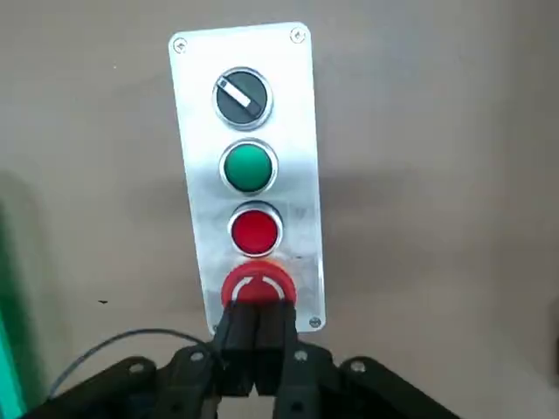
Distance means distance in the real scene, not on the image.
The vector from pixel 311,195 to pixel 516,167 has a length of 17.0 centimetres.
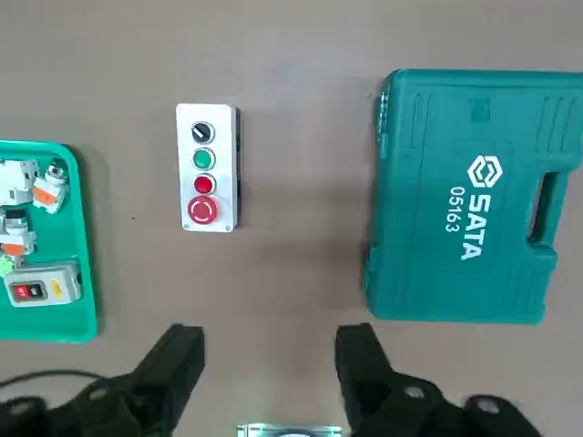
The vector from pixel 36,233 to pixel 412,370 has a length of 67.6 centimetres.
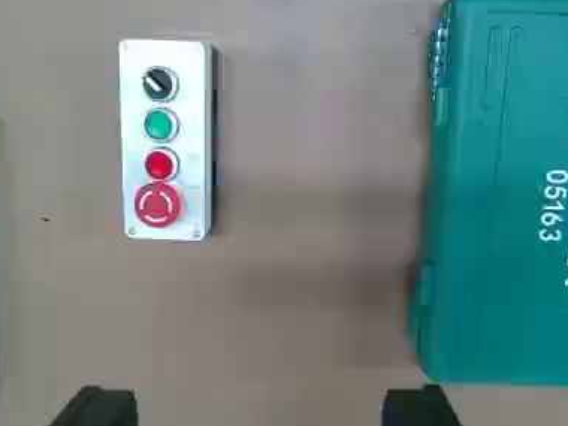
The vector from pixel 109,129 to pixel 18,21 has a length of 12.8 centimetres.
